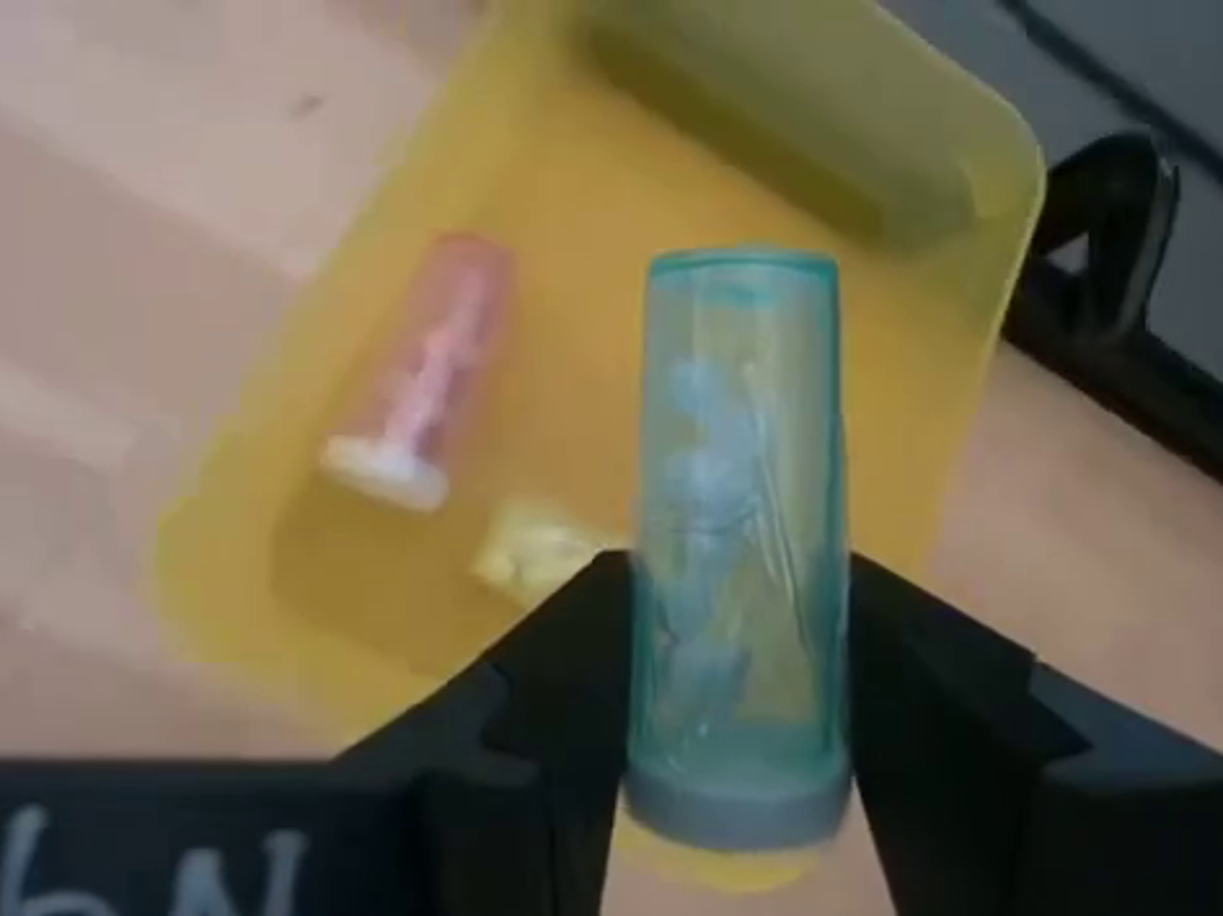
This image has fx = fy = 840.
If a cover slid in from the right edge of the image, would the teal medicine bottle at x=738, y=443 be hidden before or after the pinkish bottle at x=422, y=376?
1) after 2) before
2)
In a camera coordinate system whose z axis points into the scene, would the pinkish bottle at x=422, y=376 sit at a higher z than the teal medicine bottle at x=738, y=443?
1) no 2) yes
2)
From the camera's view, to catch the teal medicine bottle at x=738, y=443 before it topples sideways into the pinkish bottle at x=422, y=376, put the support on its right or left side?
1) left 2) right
1)
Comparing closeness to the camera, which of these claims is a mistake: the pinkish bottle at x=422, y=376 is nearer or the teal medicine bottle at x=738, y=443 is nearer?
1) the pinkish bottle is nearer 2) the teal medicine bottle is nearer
1)
